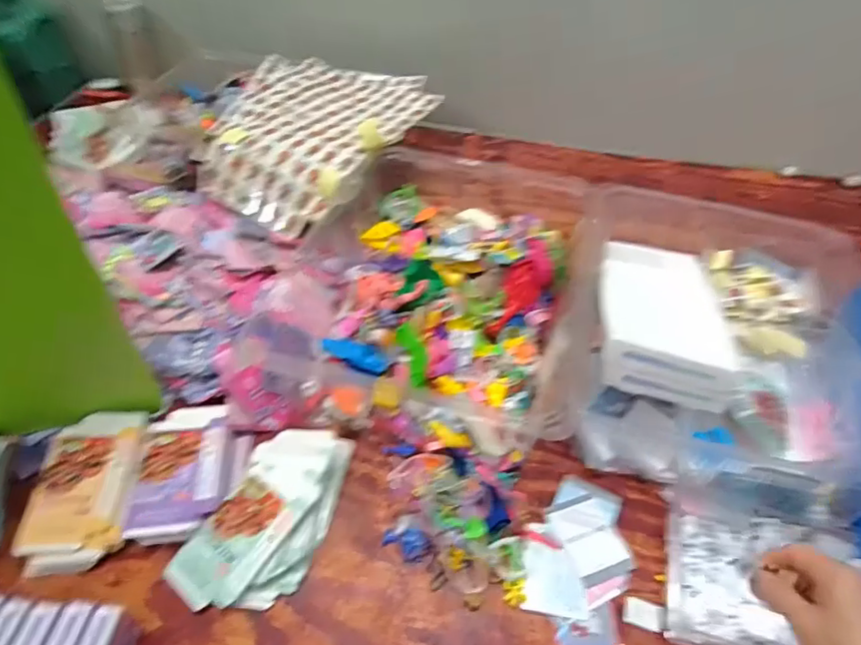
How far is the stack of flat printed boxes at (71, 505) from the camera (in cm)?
59.4
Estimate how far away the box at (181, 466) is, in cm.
61.3
